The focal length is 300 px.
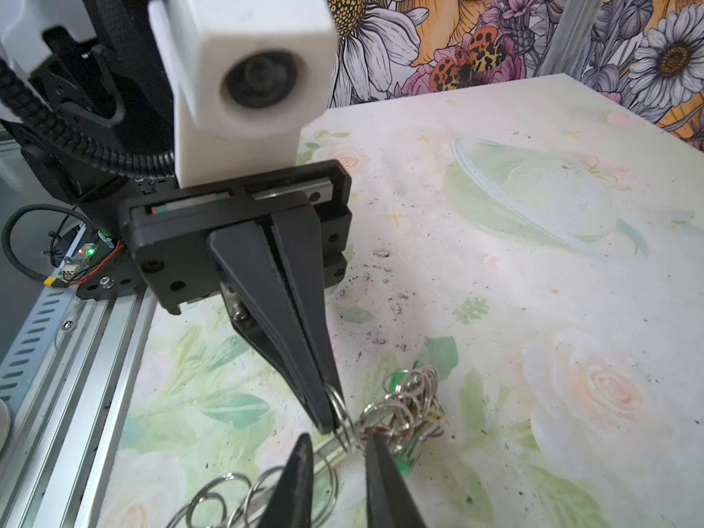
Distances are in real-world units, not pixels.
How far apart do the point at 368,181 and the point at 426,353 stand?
0.25m

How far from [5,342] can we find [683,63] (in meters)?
0.92

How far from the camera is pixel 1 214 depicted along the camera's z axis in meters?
0.41

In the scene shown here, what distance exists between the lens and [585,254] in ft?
1.05

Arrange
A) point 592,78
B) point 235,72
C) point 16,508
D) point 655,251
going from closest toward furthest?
point 235,72 → point 16,508 → point 655,251 → point 592,78

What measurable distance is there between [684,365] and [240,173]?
1.150ft

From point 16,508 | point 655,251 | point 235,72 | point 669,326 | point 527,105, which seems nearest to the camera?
point 235,72

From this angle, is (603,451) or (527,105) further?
(527,105)

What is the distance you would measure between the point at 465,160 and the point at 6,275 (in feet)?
1.97

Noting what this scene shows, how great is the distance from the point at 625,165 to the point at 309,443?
1.749ft

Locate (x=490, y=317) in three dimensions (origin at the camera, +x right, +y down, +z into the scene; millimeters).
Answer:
(126, 47, 275)

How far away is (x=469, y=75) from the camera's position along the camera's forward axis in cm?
64.2

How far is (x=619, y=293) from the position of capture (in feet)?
0.95

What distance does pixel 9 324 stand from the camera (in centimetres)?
28.9

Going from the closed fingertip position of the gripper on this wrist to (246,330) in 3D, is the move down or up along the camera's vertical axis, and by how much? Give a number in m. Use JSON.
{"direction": "up", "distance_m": 0.024}

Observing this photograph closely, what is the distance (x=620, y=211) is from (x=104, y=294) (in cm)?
58.1

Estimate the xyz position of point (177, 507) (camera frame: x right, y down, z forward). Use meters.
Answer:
(-0.119, 0.156, 0.188)

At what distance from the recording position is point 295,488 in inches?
2.52

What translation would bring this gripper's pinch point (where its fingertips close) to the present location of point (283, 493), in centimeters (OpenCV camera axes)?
(-1.0, -0.7, -2.9)

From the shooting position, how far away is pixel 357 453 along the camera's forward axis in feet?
0.68

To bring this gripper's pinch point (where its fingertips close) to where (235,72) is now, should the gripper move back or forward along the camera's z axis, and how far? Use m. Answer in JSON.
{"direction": "back", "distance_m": 0.018}

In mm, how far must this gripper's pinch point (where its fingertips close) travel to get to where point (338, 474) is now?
135

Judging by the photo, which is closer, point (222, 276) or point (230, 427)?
point (222, 276)

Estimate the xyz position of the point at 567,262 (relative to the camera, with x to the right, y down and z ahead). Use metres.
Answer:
(0.219, 0.000, 0.314)

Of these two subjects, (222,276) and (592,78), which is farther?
(592,78)

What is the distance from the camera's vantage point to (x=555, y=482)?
7.67 inches

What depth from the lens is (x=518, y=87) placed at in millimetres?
589
